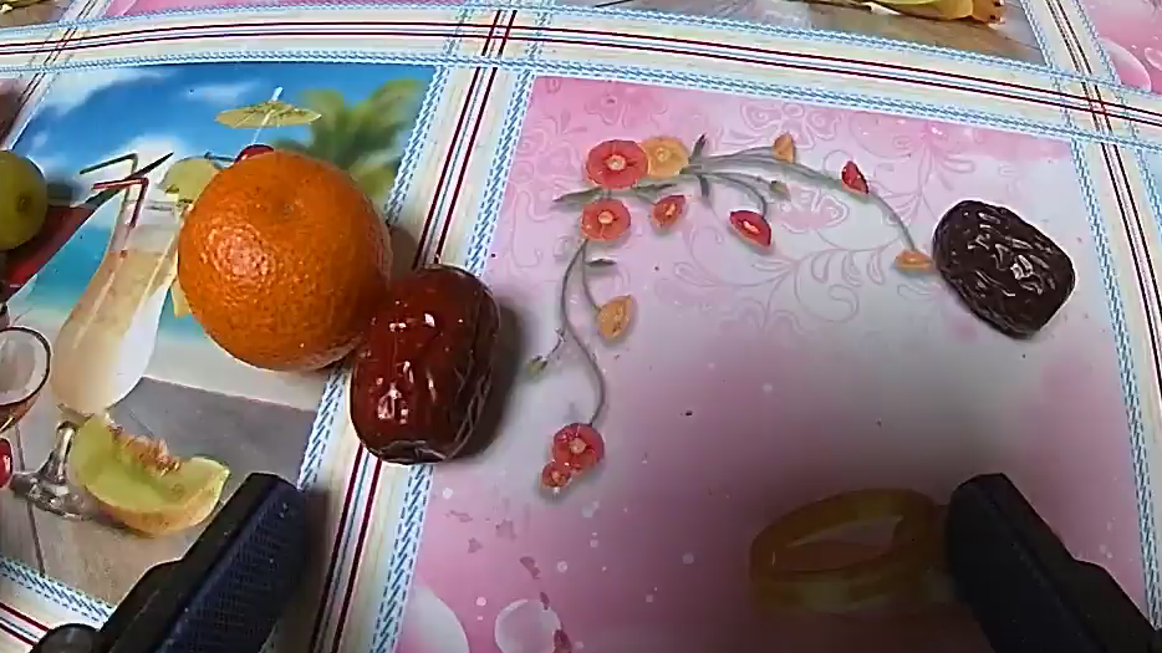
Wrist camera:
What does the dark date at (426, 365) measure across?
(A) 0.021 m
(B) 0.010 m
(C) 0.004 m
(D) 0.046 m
A

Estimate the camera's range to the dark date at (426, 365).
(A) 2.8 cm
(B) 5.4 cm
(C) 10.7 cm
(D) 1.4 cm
C

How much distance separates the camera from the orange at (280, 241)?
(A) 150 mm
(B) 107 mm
B

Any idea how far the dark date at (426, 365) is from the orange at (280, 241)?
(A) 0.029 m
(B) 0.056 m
A

